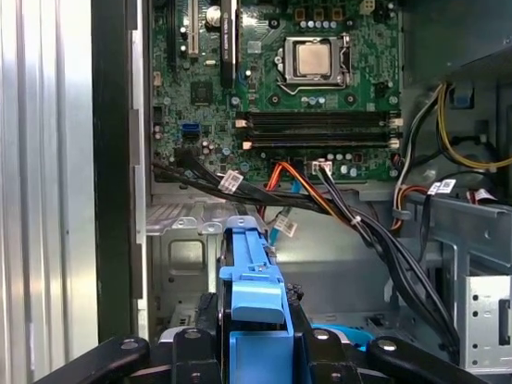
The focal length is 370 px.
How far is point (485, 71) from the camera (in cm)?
30.3
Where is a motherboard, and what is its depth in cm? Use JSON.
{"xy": [276, 32], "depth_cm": 35.6}
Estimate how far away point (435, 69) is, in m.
0.32
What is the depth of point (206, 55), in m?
0.35
